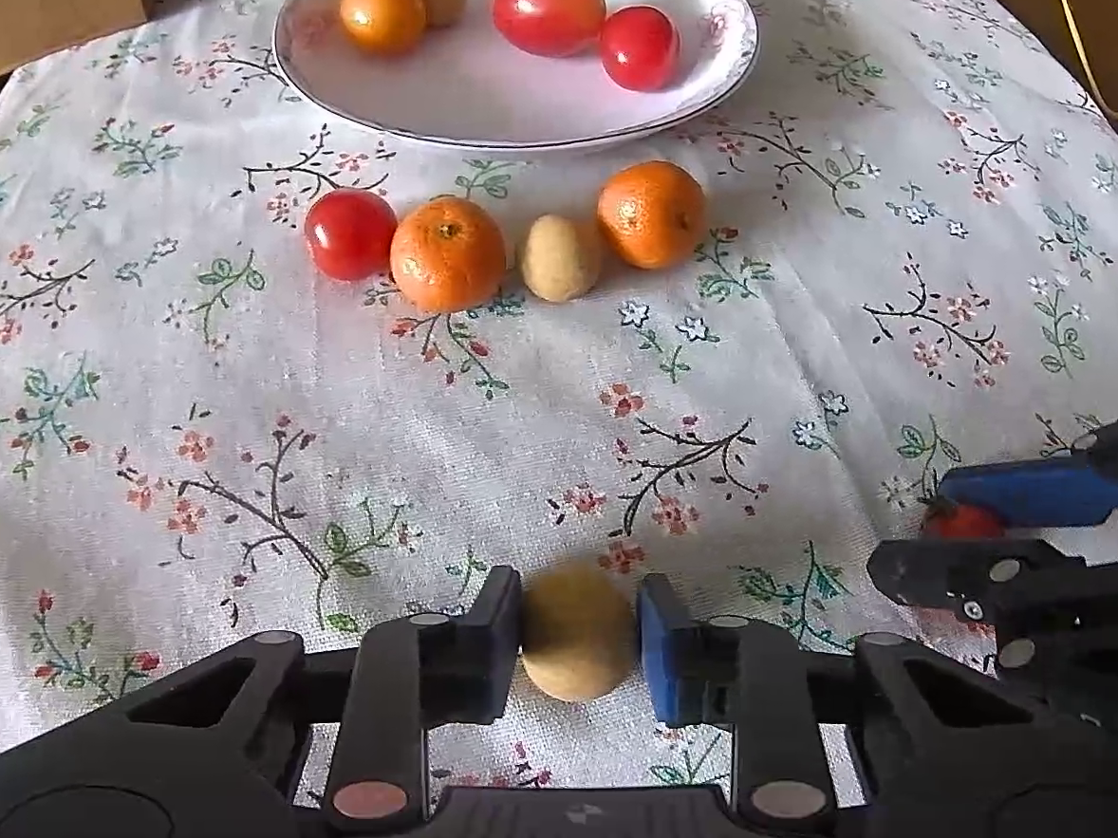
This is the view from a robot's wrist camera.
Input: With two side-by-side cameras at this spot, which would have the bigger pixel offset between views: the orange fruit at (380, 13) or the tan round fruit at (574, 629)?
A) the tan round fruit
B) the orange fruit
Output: A
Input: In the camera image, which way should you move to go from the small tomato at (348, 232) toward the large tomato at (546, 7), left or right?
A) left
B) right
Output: B
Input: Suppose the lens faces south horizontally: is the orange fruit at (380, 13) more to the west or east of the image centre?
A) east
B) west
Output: A
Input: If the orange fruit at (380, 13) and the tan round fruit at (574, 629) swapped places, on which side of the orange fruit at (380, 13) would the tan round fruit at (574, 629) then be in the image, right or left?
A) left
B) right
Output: A
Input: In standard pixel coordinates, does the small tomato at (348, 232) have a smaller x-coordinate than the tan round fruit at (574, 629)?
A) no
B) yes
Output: B
